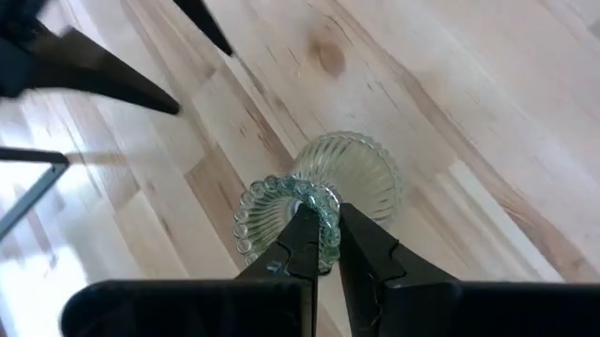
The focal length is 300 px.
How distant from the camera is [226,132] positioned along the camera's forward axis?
0.841ft

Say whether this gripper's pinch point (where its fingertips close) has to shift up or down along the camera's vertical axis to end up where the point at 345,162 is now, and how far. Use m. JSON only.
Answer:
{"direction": "up", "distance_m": 0.023}

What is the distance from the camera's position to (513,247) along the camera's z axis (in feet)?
0.590

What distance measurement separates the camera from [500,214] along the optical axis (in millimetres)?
183

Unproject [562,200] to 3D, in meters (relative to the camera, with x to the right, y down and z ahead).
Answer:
(0.150, 0.017, 0.173)

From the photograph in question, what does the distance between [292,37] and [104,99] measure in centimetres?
21.2

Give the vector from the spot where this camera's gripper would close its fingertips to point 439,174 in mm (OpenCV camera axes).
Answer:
(79, -17, 87)

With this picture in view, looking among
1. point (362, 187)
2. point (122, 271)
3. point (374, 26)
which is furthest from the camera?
point (122, 271)

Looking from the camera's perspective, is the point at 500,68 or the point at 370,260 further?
the point at 500,68

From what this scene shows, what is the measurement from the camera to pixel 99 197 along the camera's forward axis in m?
0.304

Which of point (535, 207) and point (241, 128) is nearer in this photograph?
point (535, 207)

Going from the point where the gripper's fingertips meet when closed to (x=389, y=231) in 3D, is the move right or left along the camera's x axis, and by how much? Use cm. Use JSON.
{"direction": "right", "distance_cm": 4.9}

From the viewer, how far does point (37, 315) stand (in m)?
0.322

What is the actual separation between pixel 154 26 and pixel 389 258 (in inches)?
12.75

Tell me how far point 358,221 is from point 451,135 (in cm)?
13.9

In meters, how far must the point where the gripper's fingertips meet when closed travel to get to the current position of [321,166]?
0.036

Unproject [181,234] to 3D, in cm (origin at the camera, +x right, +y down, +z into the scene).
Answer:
(-10.6, 5.5, 26.5)

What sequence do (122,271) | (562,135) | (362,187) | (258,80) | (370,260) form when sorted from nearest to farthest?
(370,260), (362,187), (562,135), (258,80), (122,271)

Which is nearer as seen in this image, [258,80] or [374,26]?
[374,26]

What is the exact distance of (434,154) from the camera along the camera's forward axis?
199 millimetres

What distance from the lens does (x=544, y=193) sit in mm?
176

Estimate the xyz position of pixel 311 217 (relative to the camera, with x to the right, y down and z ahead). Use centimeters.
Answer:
(0.3, 1.4, 9.2)

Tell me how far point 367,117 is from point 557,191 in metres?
0.120

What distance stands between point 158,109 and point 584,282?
0.264 metres

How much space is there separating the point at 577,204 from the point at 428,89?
0.108m

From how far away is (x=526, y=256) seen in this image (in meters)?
0.177

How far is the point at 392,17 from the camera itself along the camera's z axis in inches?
8.42
